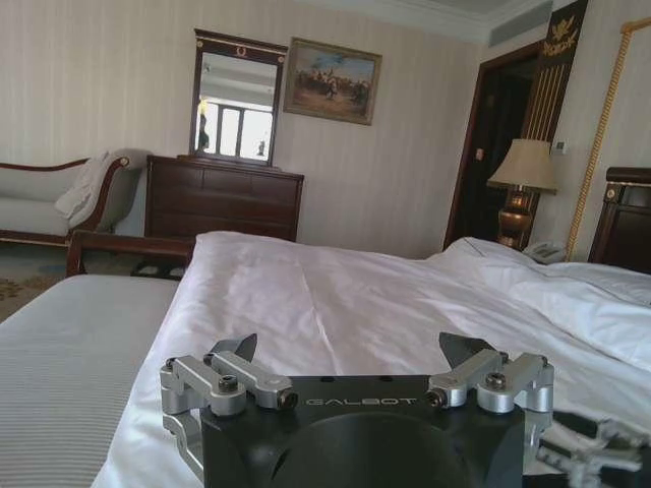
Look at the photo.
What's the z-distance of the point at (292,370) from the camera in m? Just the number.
0.68
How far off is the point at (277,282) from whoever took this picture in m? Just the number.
1.14
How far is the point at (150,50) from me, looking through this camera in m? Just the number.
3.16
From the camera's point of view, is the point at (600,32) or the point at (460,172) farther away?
point at (460,172)
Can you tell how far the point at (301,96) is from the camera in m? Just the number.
3.47
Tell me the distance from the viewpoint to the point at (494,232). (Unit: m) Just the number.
3.75
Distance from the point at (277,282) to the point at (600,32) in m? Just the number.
2.66
